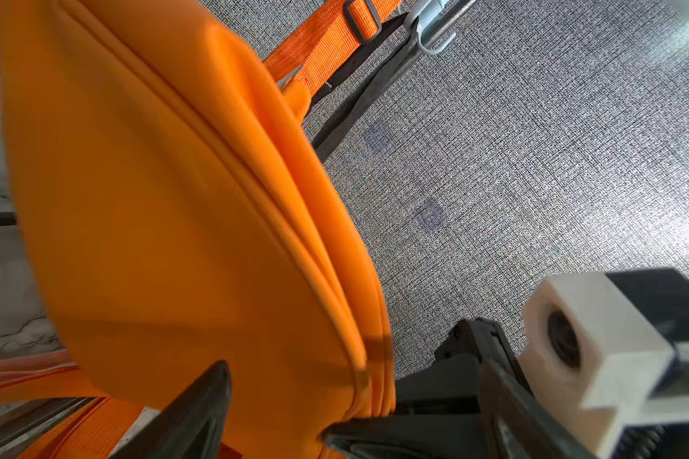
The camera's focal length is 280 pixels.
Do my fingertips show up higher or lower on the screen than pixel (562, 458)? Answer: higher
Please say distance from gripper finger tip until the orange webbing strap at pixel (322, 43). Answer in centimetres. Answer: 23.8
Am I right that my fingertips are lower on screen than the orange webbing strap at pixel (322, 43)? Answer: yes
